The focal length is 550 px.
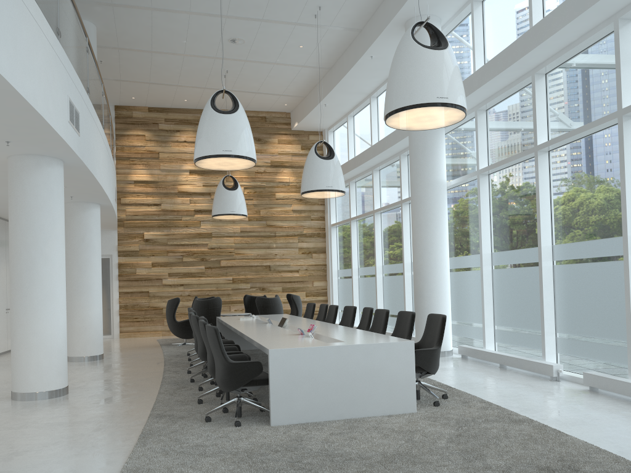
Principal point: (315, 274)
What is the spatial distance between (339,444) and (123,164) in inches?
529

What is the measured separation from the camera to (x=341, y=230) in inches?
644

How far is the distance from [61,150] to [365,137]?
9.29 m

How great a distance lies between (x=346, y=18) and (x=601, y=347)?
7.98 m

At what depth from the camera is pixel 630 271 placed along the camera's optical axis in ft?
19.8

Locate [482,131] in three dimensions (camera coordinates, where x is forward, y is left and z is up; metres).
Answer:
(9.21, -2.81, 2.41)

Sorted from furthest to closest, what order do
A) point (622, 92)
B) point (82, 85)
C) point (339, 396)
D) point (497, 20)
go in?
point (497, 20)
point (82, 85)
point (622, 92)
point (339, 396)

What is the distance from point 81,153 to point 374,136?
822 cm

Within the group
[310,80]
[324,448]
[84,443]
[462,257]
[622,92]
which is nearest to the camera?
[324,448]

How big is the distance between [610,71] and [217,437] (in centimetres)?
603

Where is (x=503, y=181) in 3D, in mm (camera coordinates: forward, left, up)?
(8783, -3016, 1495)

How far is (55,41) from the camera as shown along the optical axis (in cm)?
601

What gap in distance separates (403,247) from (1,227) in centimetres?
908

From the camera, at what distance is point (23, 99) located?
4.96 meters

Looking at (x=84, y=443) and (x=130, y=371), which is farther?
(x=130, y=371)

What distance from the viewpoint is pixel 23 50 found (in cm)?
494

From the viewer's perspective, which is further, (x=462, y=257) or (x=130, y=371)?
(x=462, y=257)

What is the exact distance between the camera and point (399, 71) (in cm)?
564

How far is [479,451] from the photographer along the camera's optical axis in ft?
13.9

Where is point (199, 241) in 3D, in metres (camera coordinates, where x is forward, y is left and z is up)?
(16.16, 3.43, 0.98)

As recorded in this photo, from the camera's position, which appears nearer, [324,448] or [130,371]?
[324,448]

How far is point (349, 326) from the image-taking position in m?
9.03

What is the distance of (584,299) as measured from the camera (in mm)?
7003
